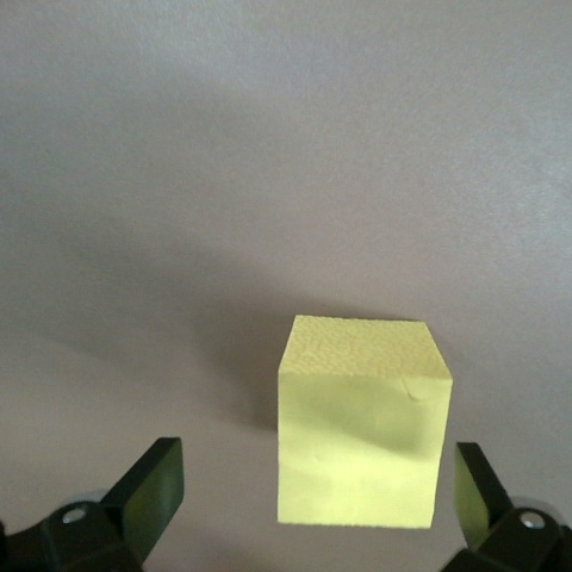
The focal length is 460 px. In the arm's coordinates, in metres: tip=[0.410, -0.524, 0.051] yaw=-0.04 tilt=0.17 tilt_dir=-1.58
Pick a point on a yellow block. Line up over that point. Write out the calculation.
Yellow block: pixel (359, 423)
Going straight down, the gripper lands at: (319, 465)
Gap right in the picture ≈ 0.014 m
Gap up in the picture ≈ 0.019 m
Picture right, in the arm's axes = (cos(yaw), sin(yaw)) = (cos(-0.04), sin(-0.04)) = (0.999, -0.040)
Picture up, in the arm's axes = (-sin(yaw), cos(yaw)) = (0.040, 0.999)
Move = gap right · picture right + gap up · picture up = 0.014 · (0.999, -0.040) + 0.019 · (0.040, 0.999) = (0.015, 0.018) m
Goal = tip + move = (0.410, -0.524) + (0.015, 0.018) = (0.425, -0.506) m
Distance to move = √(0.015² + 0.018²) = 0.023 m
Lined up already (within 0.02 m)? 0.023 ≥ 0.02, so no
